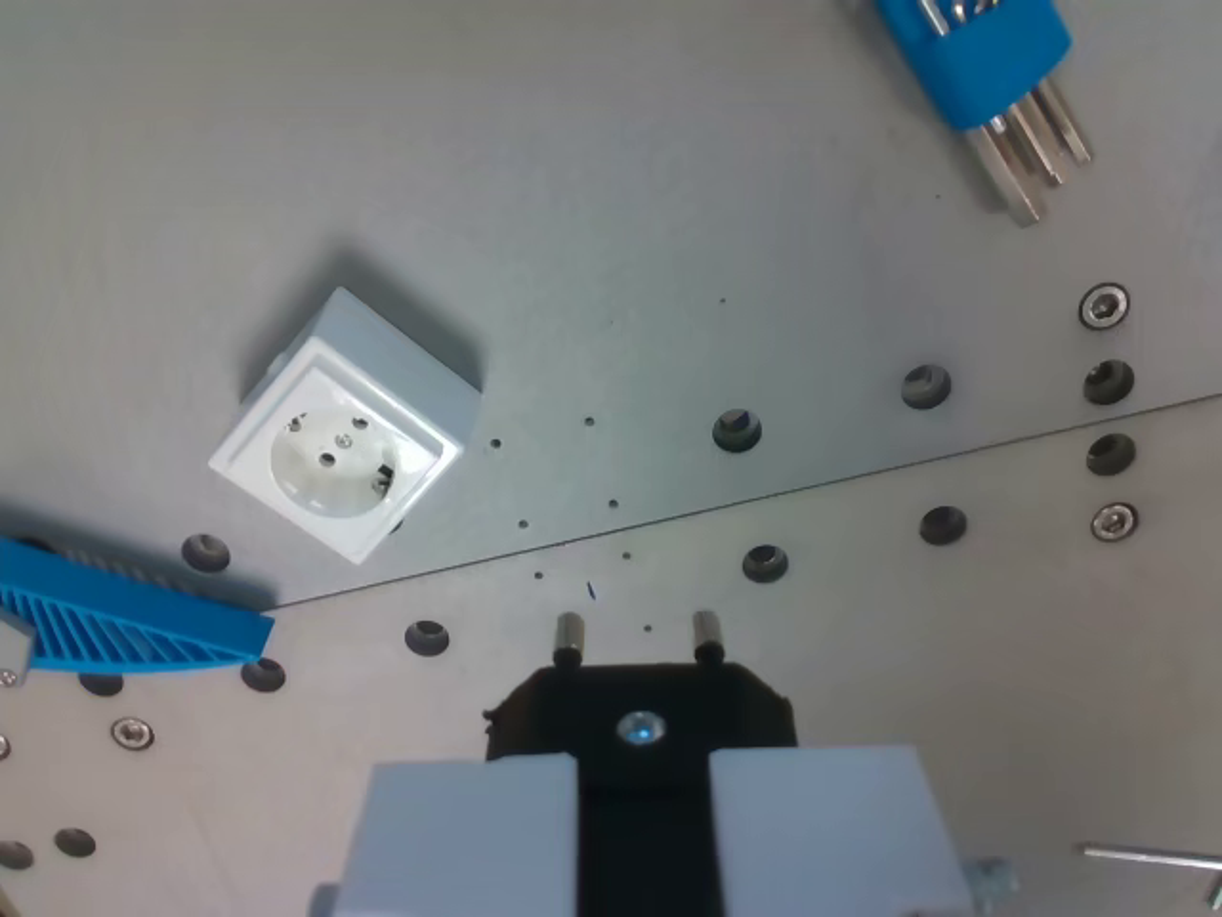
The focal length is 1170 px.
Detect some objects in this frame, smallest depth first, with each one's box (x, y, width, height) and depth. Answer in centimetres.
blue hex key holder: [876, 0, 216, 225]; 35.5 cm
blue plastic bracket: [876, 0, 195, 130]; 35.5 cm
metal hex key: [918, 0, 125, 227]; 37.2 cm
white power socket: [208, 288, 273, 276]; 39.1 cm
blue plastic bracket: [0, 539, 273, 135]; 42.7 cm
metal hex key: [1079, 842, 143, 69]; 52.8 cm

